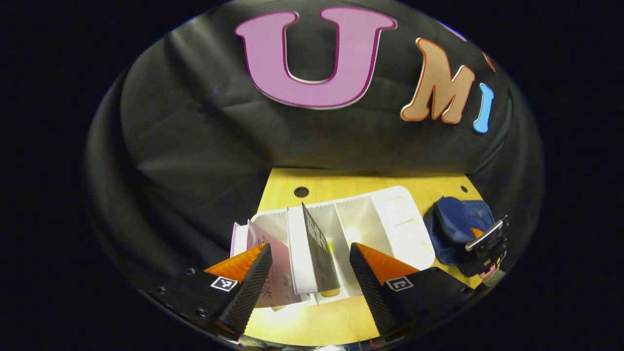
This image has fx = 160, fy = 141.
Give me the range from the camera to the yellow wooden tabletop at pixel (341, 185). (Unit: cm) Roughly 57.5cm.
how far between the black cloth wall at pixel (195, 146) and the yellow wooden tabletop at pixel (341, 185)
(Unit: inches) Roughly 20.8in.
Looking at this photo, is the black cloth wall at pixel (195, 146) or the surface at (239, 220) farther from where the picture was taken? The surface at (239, 220).
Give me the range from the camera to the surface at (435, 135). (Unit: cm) Roughly 37.9cm.
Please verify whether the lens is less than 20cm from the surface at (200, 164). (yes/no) No.
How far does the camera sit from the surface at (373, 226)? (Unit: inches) Roughly 12.7in.
